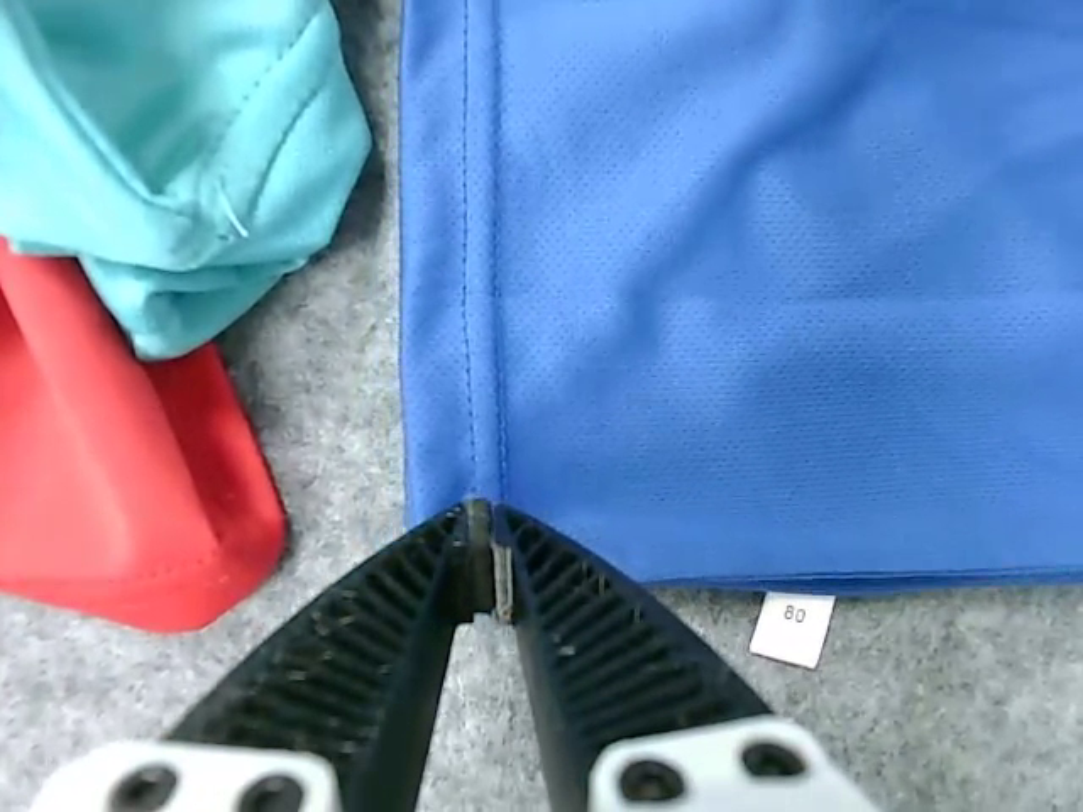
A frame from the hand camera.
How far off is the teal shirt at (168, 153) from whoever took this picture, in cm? Around 12.2 cm
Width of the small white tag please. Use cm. Around 1.4 cm
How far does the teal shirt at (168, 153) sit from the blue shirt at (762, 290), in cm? Around 10.6 cm
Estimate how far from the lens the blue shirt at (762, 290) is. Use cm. Around 14.6 cm
